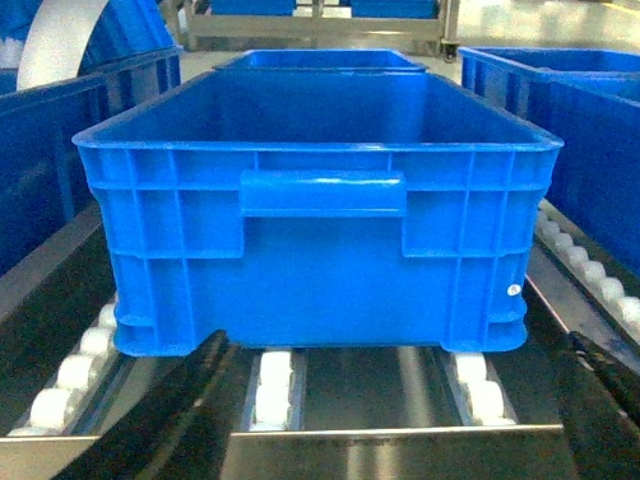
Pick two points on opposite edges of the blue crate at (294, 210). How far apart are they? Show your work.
Actual span ≈ 29.0 cm
Edges: (102, 213), (535, 208)
Apparent span = √((535 − 102)² + (213 − 208)²) = 433 px
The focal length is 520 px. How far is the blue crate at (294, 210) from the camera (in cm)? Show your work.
Depth = focal length × actual span ÷ apparent span = 520 × 29.0 ÷ 433 = 34.8 cm
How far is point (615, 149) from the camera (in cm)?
54.3
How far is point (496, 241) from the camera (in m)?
0.35
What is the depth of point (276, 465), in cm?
29.3
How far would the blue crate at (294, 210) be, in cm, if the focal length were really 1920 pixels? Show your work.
Depth = focal length × actual span ÷ apparent span = 1920 × 29.0 ÷ 433 = 128.6 cm
